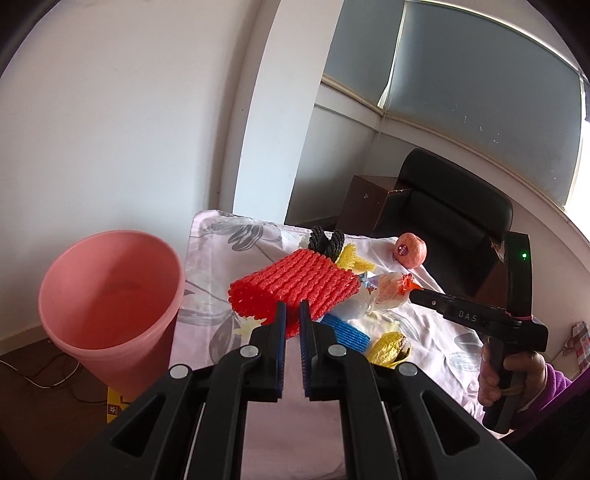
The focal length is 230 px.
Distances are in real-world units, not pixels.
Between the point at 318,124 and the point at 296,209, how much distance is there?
53.2 centimetres

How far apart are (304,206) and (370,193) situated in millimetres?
581

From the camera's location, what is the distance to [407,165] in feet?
4.007

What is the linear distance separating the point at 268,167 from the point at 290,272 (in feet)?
2.174

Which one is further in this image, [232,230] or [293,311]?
[232,230]

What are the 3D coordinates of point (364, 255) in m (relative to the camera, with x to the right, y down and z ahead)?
(0.153, 0.010, 0.473)

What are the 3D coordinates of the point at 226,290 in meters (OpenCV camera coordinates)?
(-0.093, 0.055, 0.303)

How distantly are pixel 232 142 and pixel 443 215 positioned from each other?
1140mm

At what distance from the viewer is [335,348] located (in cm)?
8.0

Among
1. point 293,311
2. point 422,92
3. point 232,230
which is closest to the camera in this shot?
point 293,311

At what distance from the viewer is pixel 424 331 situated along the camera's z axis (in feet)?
1.053

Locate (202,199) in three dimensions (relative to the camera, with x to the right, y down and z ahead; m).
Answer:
(-0.325, -0.184, 0.752)

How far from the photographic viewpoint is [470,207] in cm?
100.0

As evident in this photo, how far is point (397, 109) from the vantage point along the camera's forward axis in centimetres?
130.3

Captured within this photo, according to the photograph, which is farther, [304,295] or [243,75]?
[243,75]

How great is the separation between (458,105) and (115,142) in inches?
70.72

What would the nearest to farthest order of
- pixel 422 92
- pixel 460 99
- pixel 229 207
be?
pixel 229 207 → pixel 460 99 → pixel 422 92

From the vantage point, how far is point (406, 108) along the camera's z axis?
1245 mm

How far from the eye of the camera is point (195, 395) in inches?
2.42

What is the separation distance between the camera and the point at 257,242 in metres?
0.414

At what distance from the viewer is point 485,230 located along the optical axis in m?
0.946

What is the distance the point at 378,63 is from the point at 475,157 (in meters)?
0.893

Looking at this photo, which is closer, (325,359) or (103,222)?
(325,359)
